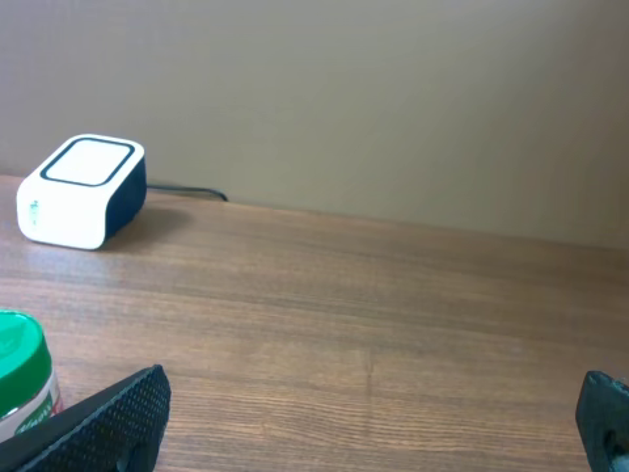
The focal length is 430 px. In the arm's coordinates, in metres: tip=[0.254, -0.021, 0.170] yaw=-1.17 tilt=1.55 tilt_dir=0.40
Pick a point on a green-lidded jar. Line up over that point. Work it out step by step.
Green-lidded jar: at (8, 391)
Where the gripper would land: below the image
Gap right in the image: about -0.159 m
Gap up in the image: about 0.077 m
Image right, in the arm's axes = (cos(yaw), sin(yaw)) = (cos(-1.17), sin(-1.17)) = (0.390, -0.921)
Image up, in the arm's axes = (-sin(yaw), cos(yaw)) = (0.921, 0.390)
Move = gap right * image right + gap up * image up = -0.159 * (0.390, -0.921) + 0.077 * (0.921, 0.390) = (0.009, 0.176) m
New position = tip + move = (0.254, -0.021) + (0.009, 0.176) = (0.263, 0.155) m
Length of the move = sqrt(0.009^2 + 0.176^2) = 0.176 m
Already lined up (within 0.02 m)? 0.176 >= 0.02, so no
